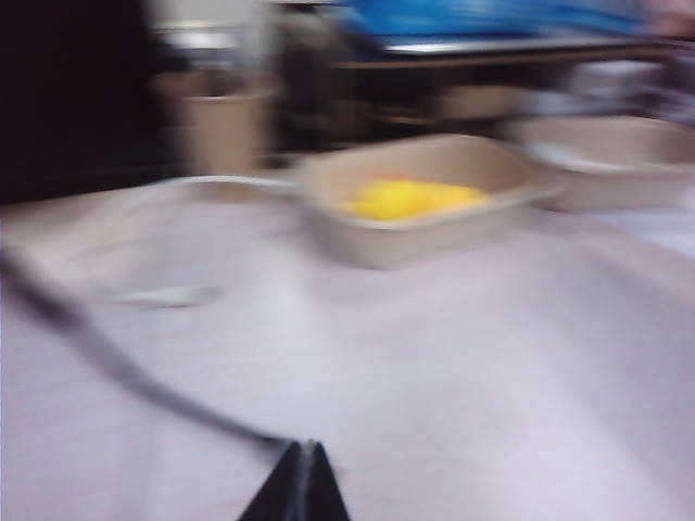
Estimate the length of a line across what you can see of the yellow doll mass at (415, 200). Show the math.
Actual size ~ 11.3 cm
Opposite edges: (343, 200), (488, 200)
Size in pixels = 488 - 343 = 145 px
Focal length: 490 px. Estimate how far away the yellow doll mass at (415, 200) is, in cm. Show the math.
Distance from the camera = focal length * actual size / size in pixels = 490 * 11.3 / 145 = 38.2 cm
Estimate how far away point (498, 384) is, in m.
0.270
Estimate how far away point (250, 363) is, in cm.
27.4
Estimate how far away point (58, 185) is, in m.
0.400
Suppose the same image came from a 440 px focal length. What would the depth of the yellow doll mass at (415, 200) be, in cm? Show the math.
Distance from the camera = focal length * actual size / size in pixels = 440 * 11.3 / 145 = 34.3 cm
